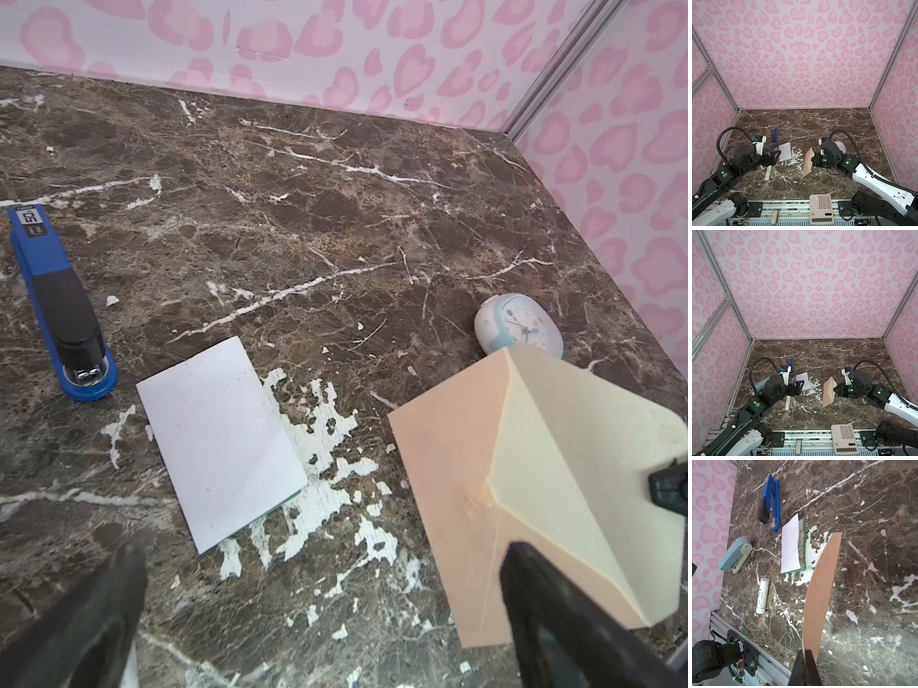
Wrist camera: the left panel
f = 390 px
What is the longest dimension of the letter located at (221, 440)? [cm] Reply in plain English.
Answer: Maybe 12.5 cm.
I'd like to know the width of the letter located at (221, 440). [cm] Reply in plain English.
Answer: Around 8.8 cm, I'd say.
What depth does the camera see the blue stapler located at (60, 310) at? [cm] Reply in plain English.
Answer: Roughly 24.5 cm from the viewpoint.
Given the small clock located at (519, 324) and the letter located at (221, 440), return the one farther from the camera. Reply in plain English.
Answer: The small clock, I'd say.
